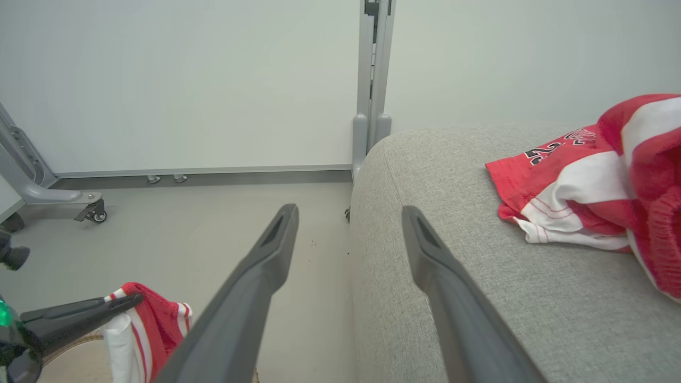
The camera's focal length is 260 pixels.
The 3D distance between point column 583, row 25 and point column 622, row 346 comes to 800 millimeters.
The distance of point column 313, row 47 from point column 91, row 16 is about 496 millimeters.
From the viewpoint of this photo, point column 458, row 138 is 333 millimeters away.
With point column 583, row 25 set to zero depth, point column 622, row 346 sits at -463 millimeters.
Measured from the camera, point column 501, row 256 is 190 millimeters away.
